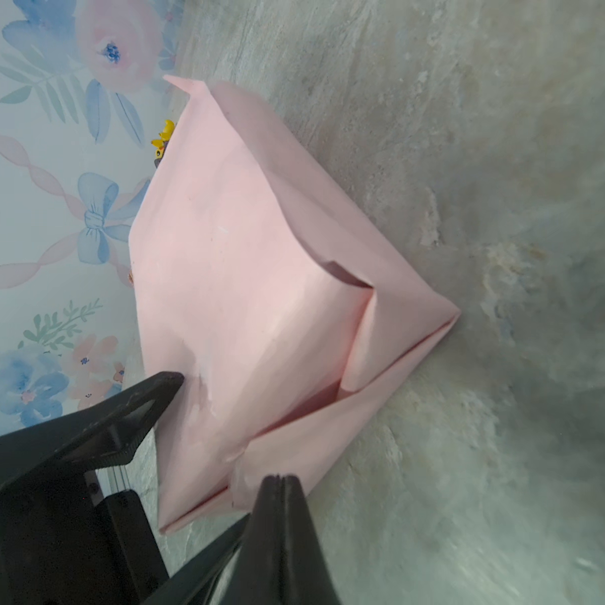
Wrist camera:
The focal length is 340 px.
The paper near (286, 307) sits 0.050 m from the gripper's fingertips.
